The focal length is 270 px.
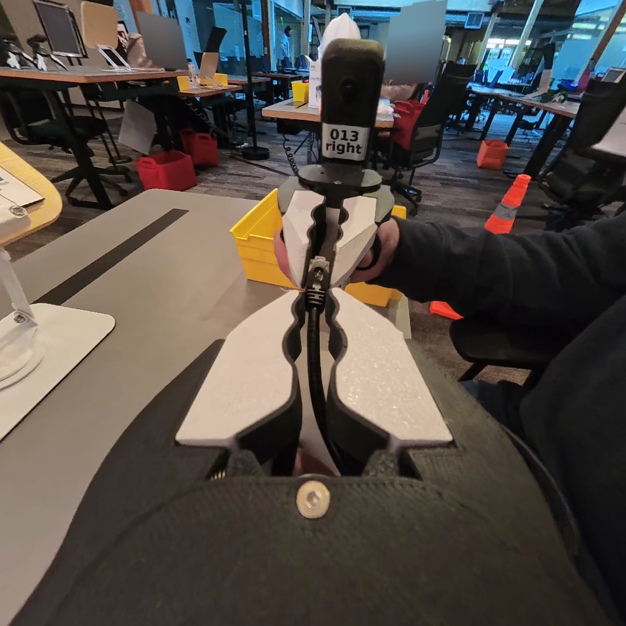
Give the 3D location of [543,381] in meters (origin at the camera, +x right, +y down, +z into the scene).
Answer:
(0.249, 0.074, 0.287)

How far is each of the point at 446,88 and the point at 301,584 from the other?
2.616 m

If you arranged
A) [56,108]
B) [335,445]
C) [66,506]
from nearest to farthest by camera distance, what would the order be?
[335,445] < [66,506] < [56,108]

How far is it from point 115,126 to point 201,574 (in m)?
6.462

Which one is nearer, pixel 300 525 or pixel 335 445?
pixel 300 525

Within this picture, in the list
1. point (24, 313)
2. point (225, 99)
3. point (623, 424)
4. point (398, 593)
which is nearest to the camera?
point (398, 593)

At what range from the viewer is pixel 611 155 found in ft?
1.396

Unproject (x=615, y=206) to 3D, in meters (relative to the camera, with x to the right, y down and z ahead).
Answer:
(3.086, -1.078, 2.717)

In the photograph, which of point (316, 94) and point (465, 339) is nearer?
point (465, 339)

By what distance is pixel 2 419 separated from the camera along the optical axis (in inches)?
11.97

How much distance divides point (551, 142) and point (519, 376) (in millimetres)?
3512

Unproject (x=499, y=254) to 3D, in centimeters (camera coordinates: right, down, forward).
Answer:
(22.7, -7.0, 32.5)

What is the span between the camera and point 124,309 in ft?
1.461

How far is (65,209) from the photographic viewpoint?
224.5cm

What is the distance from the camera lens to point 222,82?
324.8 centimetres

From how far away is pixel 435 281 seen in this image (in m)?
0.330

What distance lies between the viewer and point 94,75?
170.8 cm

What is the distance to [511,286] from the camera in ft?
1.088

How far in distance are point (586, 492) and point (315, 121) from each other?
185.0 centimetres

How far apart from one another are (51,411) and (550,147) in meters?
4.725

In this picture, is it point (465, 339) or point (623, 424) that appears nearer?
point (623, 424)

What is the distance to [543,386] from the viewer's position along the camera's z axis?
0.282 m

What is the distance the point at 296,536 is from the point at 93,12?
3.002 metres
